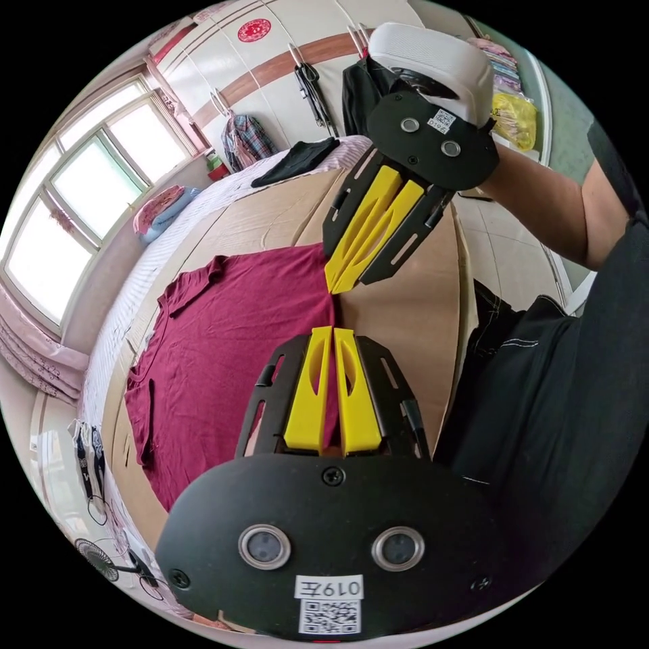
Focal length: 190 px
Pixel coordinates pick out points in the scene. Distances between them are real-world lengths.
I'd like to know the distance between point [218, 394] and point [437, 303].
379 mm.
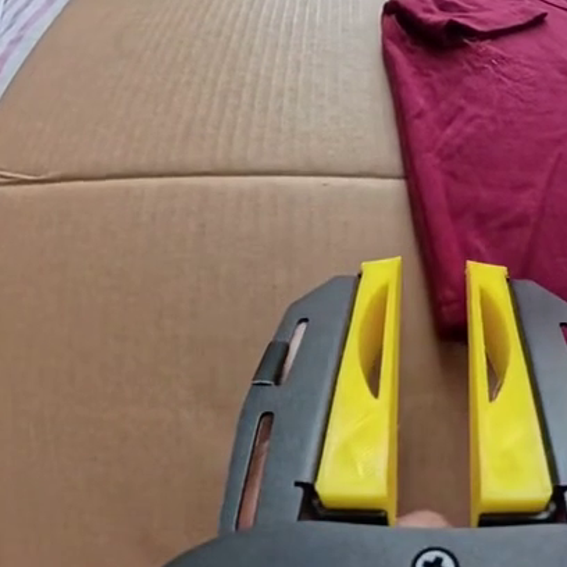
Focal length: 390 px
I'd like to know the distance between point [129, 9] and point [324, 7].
237 mm.
